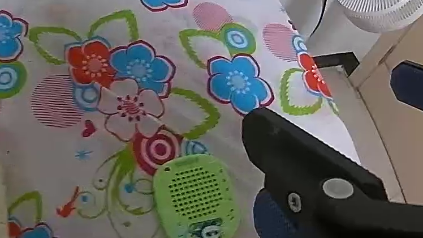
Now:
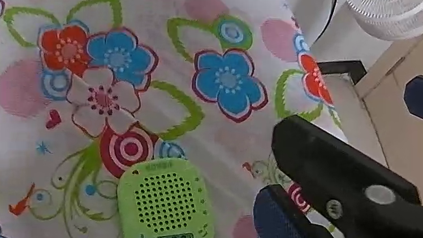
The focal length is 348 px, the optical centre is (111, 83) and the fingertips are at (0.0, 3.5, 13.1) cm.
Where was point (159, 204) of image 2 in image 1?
[191, 195]
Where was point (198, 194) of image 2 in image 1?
[223, 183]
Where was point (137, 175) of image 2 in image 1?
[168, 171]
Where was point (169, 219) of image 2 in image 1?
[200, 207]
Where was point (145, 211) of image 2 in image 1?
[178, 202]
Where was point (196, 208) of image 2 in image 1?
[222, 196]
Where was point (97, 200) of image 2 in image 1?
[136, 196]
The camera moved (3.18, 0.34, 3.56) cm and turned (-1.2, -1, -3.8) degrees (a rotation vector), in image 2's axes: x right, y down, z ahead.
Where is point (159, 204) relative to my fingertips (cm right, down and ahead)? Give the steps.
In image 1: (191, 195)
Lens distortion: small
Corrected for the turn = (191, 195) rotated by (1.2, 1, 3.8) degrees = (190, 193)
Parallax in x = 190 − 159 = 31 px
Pixels from centre = 190 − 111 = 79 px
Depth = (focal length × move right − pixels from centre × move ahead) / parallax = (348 × 3.18 − 79 × 3.56) / 31 = (1106.64 − 281.24) / 31 = 825.4 / 31 = 26.6 cm
Right of the camera ≈ 3.9 cm
Down from the camera ≈ 9.7 cm
Offset = (right, down, depth) − fingertips = (3.9, 9.7, 26.6) − (0.0, 3.5, 13.1) = (3.9, 6.2, 13.5) cm
Would closing now pinch that exact spot? no
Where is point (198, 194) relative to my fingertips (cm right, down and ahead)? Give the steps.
In image 1: (223, 183)
Lens distortion: too large to triangulate
Depth ≈ 26.6 cm
Right of the camera ≈ 7.1 cm
Down from the camera ≈ 8.9 cm
Offset = (right, down, depth) − fingertips = (7.1, 8.9, 26.6) − (0.0, 3.5, 13.1) = (7.1, 5.4, 13.5) cm
Would closing now pinch that exact spot? no
